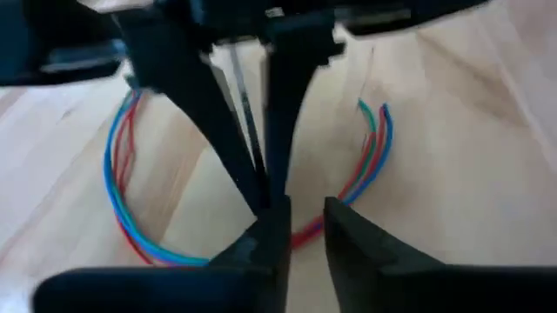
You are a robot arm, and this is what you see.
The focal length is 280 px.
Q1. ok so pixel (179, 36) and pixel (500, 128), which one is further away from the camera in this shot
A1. It would be pixel (500, 128).

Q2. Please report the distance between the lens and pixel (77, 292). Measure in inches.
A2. It's 1.4 inches away.

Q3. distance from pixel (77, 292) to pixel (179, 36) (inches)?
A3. About 3.1 inches apart.

